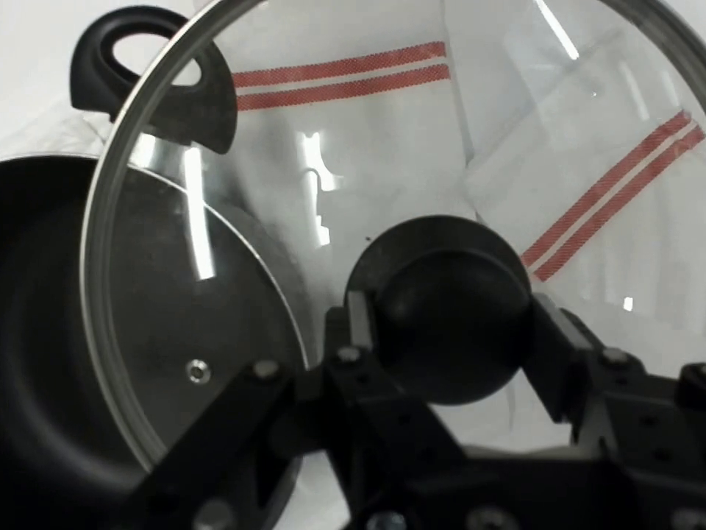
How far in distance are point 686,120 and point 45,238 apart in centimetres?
42.7

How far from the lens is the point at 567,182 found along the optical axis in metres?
0.358

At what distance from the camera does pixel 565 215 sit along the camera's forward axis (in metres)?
0.361

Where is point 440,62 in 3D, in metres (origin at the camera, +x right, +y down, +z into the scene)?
(0.056, -0.131, 0.349)

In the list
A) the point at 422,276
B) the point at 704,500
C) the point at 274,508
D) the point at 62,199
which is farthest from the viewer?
the point at 62,199

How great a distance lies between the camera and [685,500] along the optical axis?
7.7 cm

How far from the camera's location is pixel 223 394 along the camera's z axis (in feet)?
0.357

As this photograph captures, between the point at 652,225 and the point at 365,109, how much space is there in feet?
0.677

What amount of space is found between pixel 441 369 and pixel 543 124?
0.251 metres

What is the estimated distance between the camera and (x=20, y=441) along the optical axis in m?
0.377

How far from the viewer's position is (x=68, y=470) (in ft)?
1.260

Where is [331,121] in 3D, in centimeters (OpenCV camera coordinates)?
(-1.4, -9.4, 35.2)

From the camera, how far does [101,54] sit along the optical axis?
9.57 inches

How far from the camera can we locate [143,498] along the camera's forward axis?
0.273 ft

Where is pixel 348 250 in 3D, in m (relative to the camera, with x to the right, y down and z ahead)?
(-0.003, -0.010, 0.362)

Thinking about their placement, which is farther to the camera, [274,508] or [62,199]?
[62,199]

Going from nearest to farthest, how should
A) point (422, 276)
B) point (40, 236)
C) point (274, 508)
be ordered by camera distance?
1. point (274, 508)
2. point (422, 276)
3. point (40, 236)

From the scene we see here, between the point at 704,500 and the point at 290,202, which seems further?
the point at 290,202

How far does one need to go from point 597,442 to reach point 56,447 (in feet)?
1.290

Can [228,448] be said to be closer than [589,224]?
Yes

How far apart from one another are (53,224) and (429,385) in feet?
0.974

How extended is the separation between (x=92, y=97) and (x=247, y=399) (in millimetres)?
204

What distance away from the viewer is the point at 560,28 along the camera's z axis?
0.348 m
